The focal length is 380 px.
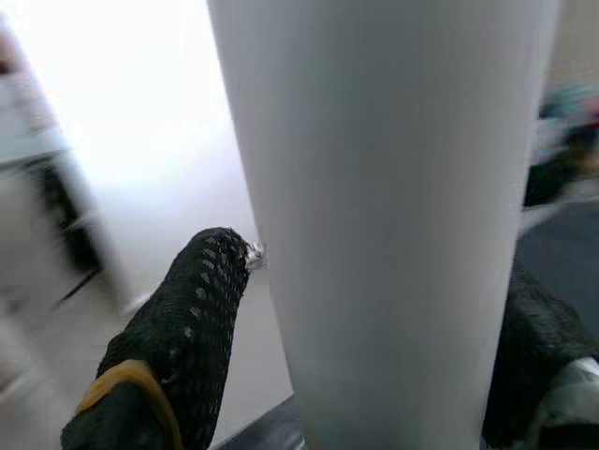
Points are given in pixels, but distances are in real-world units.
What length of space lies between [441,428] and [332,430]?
18 millimetres

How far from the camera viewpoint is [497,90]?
0.043 metres

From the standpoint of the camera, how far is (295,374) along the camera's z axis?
63 millimetres

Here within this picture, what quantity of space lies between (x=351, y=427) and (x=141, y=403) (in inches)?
1.34

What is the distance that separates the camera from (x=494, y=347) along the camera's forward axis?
0.057m

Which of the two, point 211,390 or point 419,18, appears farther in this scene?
point 211,390

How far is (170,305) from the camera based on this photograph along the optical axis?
0.063 m

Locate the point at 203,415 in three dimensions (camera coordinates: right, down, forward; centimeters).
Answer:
(-1.7, 3.4, 6.4)

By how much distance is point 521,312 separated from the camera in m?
0.059

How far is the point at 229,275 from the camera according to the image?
0.266 ft

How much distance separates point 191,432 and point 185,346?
0.61 inches

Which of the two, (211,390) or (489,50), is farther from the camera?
(211,390)

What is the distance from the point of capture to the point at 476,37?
0.129 feet

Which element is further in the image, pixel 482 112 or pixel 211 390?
pixel 211 390

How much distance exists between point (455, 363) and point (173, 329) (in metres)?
0.043

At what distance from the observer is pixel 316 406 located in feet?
0.206

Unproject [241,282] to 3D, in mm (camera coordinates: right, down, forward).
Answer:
(-15, 16, 91)

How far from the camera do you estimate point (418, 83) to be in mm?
41

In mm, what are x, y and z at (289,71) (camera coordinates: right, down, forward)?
(-2, -17, 45)

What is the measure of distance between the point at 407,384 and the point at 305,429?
0.028 metres
